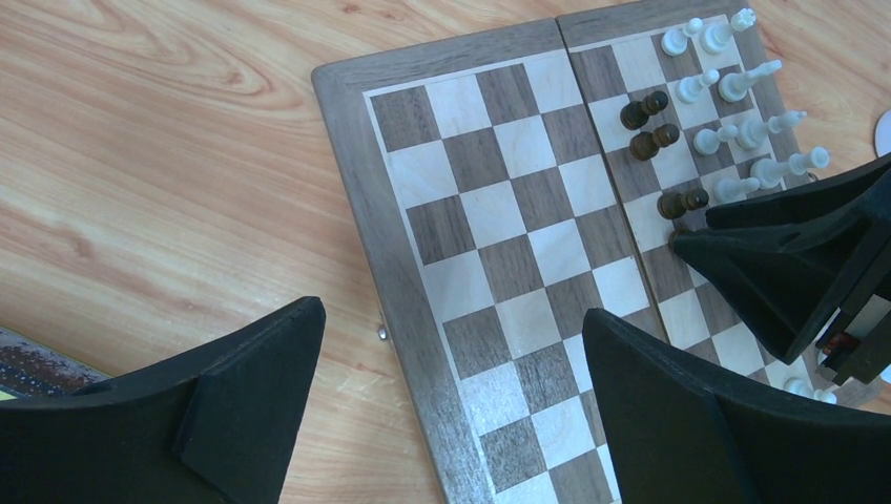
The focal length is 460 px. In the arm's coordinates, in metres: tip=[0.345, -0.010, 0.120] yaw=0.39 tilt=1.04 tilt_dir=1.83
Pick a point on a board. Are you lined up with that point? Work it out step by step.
Board: at (499, 189)
Where the gripper would land if lowered straight down: (414, 317)
Gap right in the picture ≈ 0.042 m
Gap up in the picture ≈ 0.069 m
Picture right, in the arm's axes = (cos(yaw), sin(yaw)) = (cos(0.39), sin(0.39)) = (0.925, 0.380)
Picture up, in the arm's axes = (-sin(yaw), cos(yaw)) = (-0.380, 0.925)
Move = gap right × picture right + gap up × picture up = 0.042 × (0.925, 0.380) + 0.069 × (-0.380, 0.925) = (0.013, 0.080) m
Target = tip + move = (0.345, -0.010) + (0.013, 0.080) = (0.358, 0.070) m
Length of the move = √(0.013² + 0.080²) = 0.081 m
Lined up (within 0.02 m)? 0.081 ≥ 0.02, so no
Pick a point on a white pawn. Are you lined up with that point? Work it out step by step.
White pawn: at (691, 84)
Where the gripper would land if lowered straight down: (414, 317)
Gap right in the picture ≈ 0.160 m
Gap up in the picture ≈ 0.142 m
Picture right, in the arm's axes = (cos(yaw), sin(yaw)) = (cos(0.39), sin(0.39)) = (0.925, 0.380)
Picture up, in the arm's axes = (-sin(yaw), cos(yaw)) = (-0.380, 0.925)
Move = gap right × picture right + gap up × picture up = 0.160 × (0.925, 0.380) + 0.142 × (-0.380, 0.925) = (0.094, 0.192) m
Target = tip + move = (0.345, -0.010) + (0.094, 0.192) = (0.439, 0.182) m
Length of the move = √(0.094² + 0.192²) = 0.214 m
Lined up (within 0.02 m)? 0.214 ≥ 0.02, so no
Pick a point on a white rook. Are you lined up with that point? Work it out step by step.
White rook: at (734, 84)
Where the gripper would land if lowered straight down: (414, 317)
Gap right in the picture ≈ 0.188 m
Gap up in the picture ≈ 0.145 m
Picture right, in the arm's axes = (cos(yaw), sin(yaw)) = (cos(0.39), sin(0.39)) = (0.925, 0.380)
Picture up, in the arm's axes = (-sin(yaw), cos(yaw)) = (-0.380, 0.925)
Move = gap right × picture right + gap up × picture up = 0.188 × (0.925, 0.380) + 0.145 × (-0.380, 0.925) = (0.119, 0.206) m
Target = tip + move = (0.345, -0.010) + (0.119, 0.206) = (0.464, 0.196) m
Length of the move = √(0.119² + 0.206²) = 0.238 m
Lined up (within 0.02 m)? 0.238 ≥ 0.02, so no
